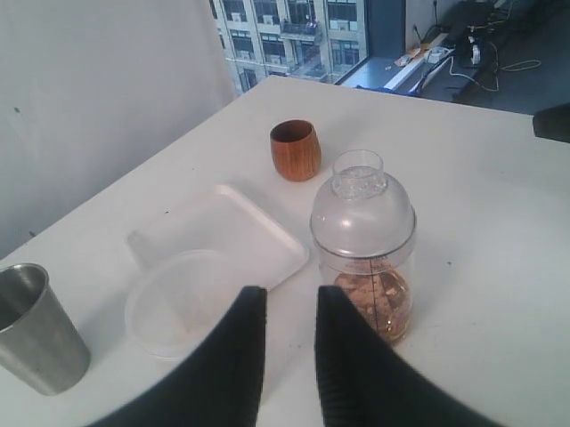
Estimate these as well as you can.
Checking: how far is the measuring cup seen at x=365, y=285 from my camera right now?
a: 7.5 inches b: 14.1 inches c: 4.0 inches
b: 14.1 inches
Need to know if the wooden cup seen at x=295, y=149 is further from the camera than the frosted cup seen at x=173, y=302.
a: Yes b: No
a: Yes
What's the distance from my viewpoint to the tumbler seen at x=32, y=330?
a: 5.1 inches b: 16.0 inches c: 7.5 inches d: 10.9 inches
b: 16.0 inches
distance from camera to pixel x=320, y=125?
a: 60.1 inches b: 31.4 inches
b: 31.4 inches
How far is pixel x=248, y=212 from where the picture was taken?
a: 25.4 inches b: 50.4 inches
a: 25.4 inches
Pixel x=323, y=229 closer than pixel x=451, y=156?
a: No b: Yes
b: Yes
